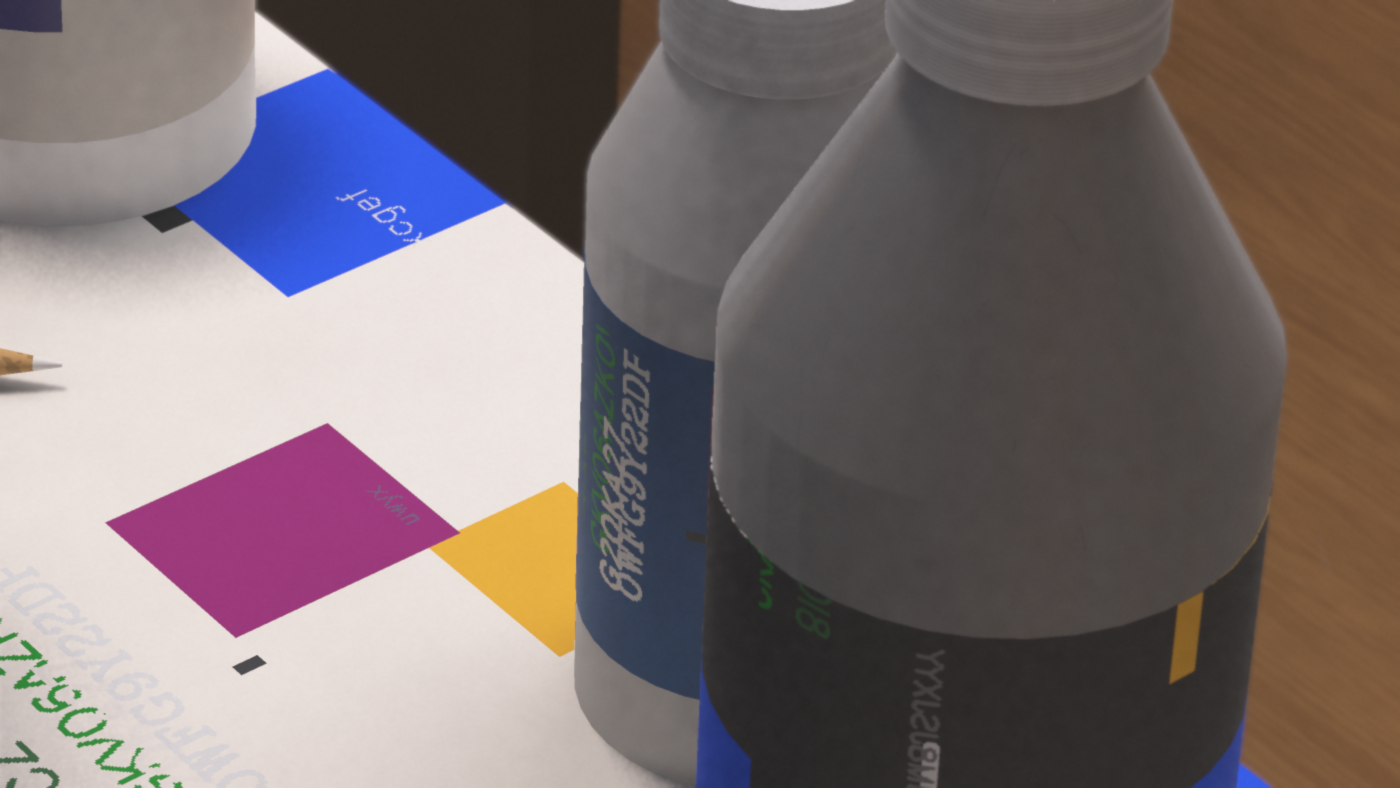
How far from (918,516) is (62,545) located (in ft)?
0.700

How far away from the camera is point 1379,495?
2.184 meters

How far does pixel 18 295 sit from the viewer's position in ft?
2.716

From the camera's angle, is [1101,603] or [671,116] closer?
[1101,603]

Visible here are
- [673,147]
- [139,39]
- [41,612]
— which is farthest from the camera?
[139,39]

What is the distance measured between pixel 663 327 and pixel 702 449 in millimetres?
18

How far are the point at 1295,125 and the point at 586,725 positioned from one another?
1658 mm

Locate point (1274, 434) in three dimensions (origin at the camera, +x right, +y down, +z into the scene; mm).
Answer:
(63, 4, 619)

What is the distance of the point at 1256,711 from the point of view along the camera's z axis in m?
2.079

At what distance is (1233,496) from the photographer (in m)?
0.611

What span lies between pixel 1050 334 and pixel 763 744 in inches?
2.60

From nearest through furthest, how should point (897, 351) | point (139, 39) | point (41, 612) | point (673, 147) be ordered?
point (897, 351), point (673, 147), point (41, 612), point (139, 39)

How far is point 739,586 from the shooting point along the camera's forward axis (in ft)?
2.051

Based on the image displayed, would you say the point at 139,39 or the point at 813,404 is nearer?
the point at 813,404

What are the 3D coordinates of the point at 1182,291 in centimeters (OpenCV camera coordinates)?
(5.1, -1.1, 60.1)

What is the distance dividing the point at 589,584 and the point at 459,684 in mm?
29

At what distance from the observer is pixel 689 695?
0.737 m

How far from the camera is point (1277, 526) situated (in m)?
2.167

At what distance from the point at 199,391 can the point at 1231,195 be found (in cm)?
156.0

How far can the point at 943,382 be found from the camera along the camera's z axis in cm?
59.6

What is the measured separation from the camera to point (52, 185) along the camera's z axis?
0.837 metres

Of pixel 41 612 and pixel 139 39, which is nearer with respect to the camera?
pixel 41 612

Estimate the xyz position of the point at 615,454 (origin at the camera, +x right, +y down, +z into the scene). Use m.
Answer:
(-0.011, 0.008, 0.723)
